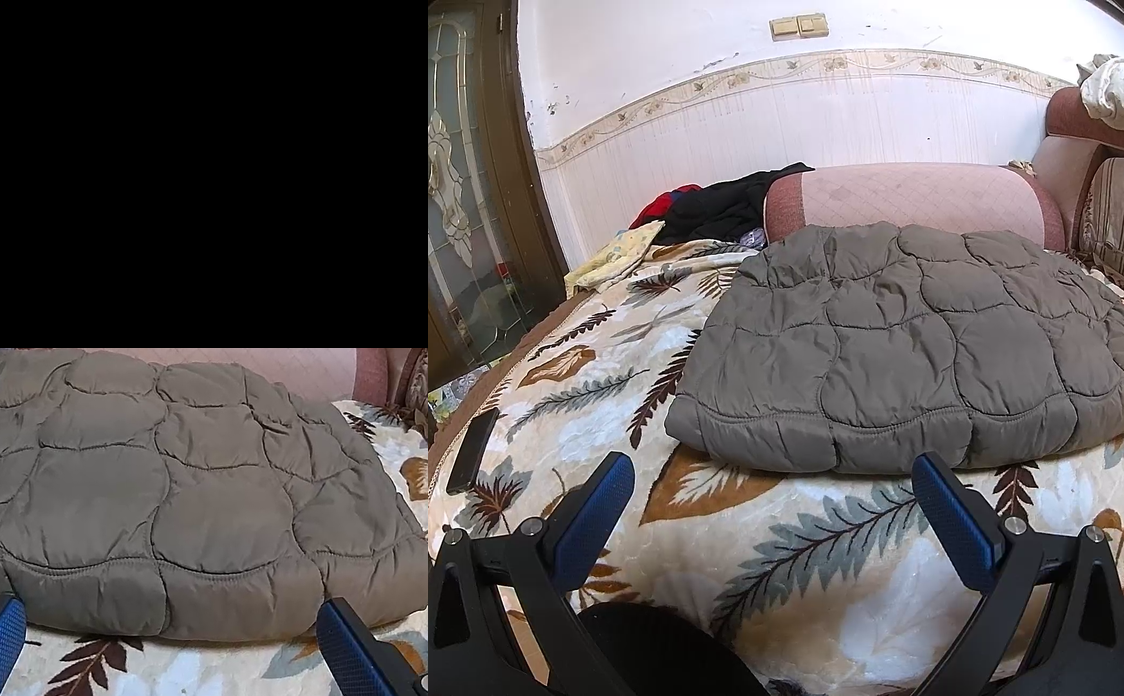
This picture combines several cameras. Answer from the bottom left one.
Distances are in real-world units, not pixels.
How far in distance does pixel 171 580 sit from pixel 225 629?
0.159 feet

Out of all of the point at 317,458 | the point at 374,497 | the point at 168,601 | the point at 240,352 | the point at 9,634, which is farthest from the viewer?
the point at 240,352

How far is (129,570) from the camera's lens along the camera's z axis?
0.740 ft

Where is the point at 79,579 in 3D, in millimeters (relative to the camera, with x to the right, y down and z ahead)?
(-77, 34, 220)

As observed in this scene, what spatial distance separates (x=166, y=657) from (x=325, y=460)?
214 millimetres

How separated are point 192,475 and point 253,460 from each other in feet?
0.190

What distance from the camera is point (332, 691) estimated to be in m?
0.253

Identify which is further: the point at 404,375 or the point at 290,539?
the point at 404,375

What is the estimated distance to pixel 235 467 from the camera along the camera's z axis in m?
0.302

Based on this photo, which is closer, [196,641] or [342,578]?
[342,578]

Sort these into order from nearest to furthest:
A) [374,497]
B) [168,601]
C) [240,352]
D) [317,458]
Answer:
[168,601], [374,497], [317,458], [240,352]

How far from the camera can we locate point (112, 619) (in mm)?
233

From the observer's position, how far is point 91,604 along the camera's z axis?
22.6 cm

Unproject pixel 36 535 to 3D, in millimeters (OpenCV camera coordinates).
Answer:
(-106, 10, 220)

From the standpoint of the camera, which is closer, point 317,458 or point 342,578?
point 342,578

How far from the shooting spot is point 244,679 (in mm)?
255

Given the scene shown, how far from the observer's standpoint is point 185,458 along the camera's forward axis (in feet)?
0.969

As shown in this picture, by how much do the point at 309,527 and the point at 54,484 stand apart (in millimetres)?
175

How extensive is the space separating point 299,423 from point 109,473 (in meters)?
0.211

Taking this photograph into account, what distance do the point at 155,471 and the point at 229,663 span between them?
0.473 ft

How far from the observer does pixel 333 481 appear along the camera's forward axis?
12.55 inches

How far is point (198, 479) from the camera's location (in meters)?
0.279

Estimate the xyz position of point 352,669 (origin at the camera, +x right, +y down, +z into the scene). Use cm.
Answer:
(3.7, 3.9, 9.5)
